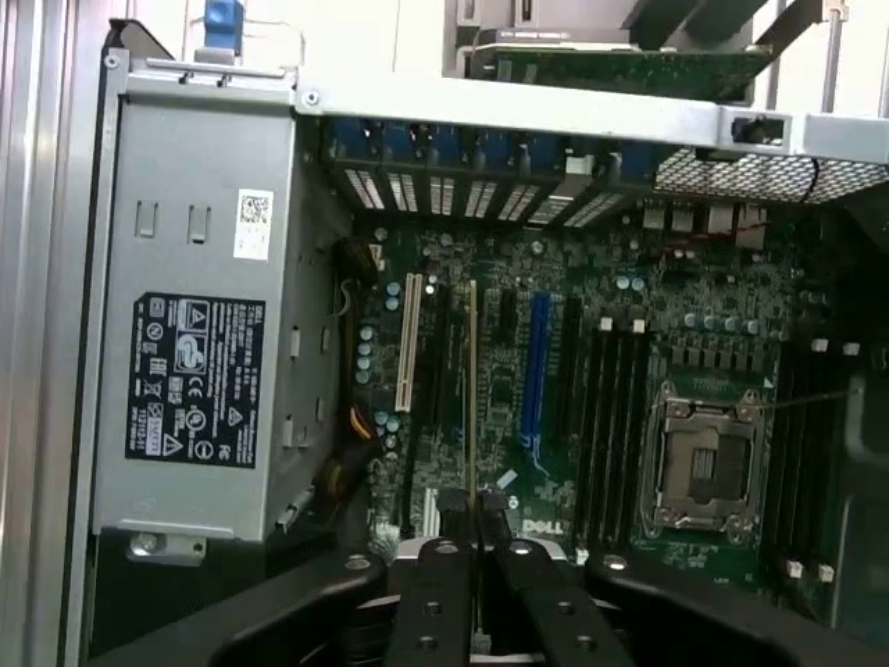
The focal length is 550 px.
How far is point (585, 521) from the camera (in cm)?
35.5
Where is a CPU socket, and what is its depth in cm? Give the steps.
Position in the image: (702, 482)
Opposite edges: (698, 530), (708, 402)
Apparent size = sqrt((708 - 698)^2 + (530 - 402)^2) = 128 px
Actual size: about 8.3 cm
Distance = focal length * actual size / apparent size = 550 * 8.3 / 128 = 35.7 cm
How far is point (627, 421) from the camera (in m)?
0.35
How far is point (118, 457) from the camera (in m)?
0.21
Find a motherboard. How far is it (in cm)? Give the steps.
Position in the image: (628, 339)
Opposite edges: (355, 362), (775, 400)
Apparent size = sqrt((775 - 355)^2 + (400 - 362)^2) = 422 px
Actual size: about 27.6 cm
Distance = focal length * actual size / apparent size = 550 * 27.6 / 422 = 36.0 cm
